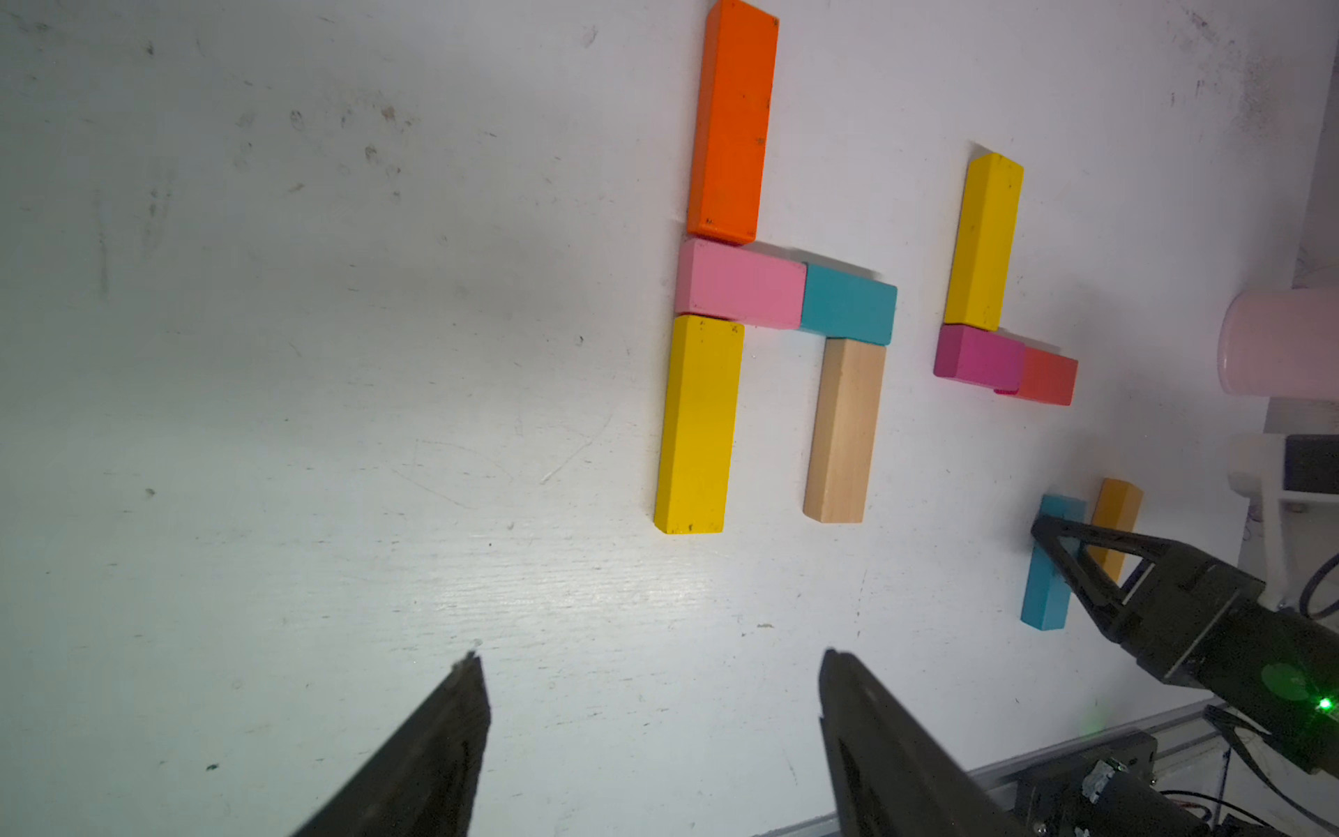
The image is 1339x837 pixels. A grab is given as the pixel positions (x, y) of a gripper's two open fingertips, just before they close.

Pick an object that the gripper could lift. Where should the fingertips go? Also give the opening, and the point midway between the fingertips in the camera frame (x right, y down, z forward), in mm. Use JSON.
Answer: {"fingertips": [[773, 384], [826, 217]], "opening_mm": 81, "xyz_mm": [67, -51, 229]}

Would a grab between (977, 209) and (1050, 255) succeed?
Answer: No

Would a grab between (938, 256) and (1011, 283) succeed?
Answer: Yes

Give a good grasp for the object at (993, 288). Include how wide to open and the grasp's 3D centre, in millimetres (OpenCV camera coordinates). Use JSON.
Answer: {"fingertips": [[1016, 418], [1019, 325]], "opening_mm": 56, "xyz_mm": [228, -24, 301]}

